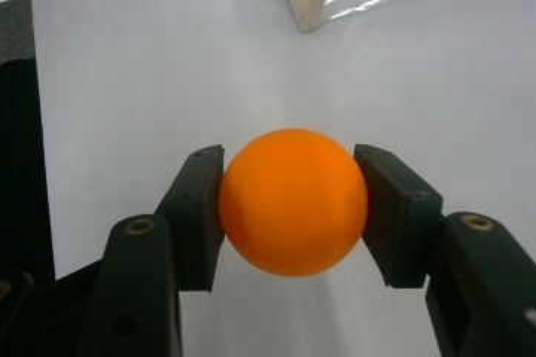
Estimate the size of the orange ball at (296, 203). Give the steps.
Real size ≈ 4.2 cm
Edges: (219, 203), (367, 203)
Apparent size = 367 − 219 = 148 px
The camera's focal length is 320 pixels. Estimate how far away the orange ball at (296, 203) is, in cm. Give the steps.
Distance = focal length × real size ÷ apparent size = 320 × 4.2 ÷ 148 = 9.1 cm
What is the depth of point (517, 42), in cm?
16.9
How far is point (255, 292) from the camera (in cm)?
16.0
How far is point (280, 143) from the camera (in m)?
0.09
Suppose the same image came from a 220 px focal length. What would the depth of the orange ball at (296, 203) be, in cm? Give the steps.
Distance = focal length × real size ÷ apparent size = 220 × 4.2 ÷ 148 = 6.2 cm
